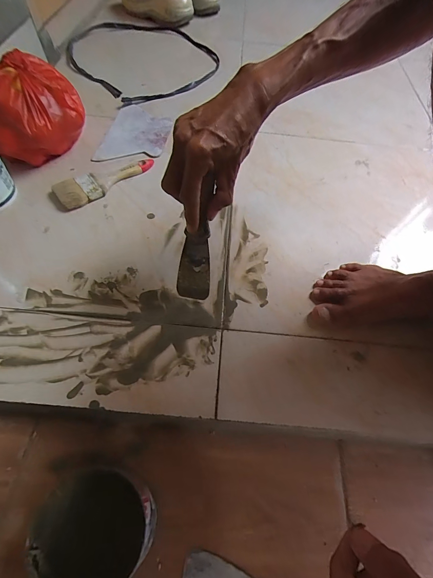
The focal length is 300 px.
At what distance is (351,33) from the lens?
1.020 ft

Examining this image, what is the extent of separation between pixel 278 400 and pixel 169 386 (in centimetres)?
13.9

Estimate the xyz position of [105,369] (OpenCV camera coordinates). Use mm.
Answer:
(-141, 103, 379)

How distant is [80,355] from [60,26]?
104.9 centimetres

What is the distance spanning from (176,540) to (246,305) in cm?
29.3

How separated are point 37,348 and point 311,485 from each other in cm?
38.9

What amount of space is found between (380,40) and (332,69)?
58 mm

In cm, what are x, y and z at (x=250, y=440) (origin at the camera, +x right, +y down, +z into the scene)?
(4.4, 19.9, 38.8)

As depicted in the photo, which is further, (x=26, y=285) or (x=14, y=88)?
(x=14, y=88)

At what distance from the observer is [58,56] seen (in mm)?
790

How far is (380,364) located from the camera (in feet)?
1.355

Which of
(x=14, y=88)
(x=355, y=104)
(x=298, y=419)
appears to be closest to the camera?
(x=298, y=419)

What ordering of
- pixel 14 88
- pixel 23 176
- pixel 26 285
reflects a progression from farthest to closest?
pixel 23 176 → pixel 14 88 → pixel 26 285

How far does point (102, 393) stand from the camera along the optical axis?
36.4 centimetres

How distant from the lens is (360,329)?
1.405ft

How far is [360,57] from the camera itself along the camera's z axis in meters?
0.331

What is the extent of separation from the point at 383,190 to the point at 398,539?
0.572 metres

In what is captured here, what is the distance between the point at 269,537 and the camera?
33.7cm

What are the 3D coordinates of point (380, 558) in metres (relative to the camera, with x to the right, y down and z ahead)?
(0.117, 0.191, 0.211)

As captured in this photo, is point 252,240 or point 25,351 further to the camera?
point 252,240

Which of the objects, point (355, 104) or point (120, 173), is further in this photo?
point (355, 104)

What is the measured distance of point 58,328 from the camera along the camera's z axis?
0.404 m

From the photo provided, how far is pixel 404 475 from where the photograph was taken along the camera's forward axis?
0.380 m
